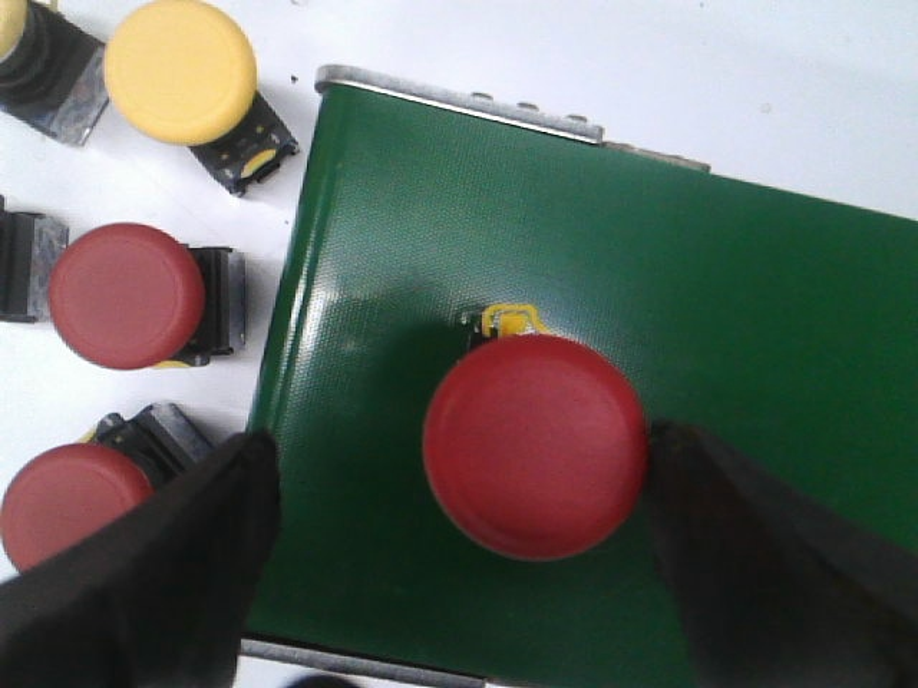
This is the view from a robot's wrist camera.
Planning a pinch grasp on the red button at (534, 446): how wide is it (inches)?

1.5 in

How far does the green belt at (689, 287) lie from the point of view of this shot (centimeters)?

19.9 cm

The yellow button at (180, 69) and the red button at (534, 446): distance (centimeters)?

13.7 cm

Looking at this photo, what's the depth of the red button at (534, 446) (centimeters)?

11.6 cm

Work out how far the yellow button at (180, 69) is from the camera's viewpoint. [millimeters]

183 mm

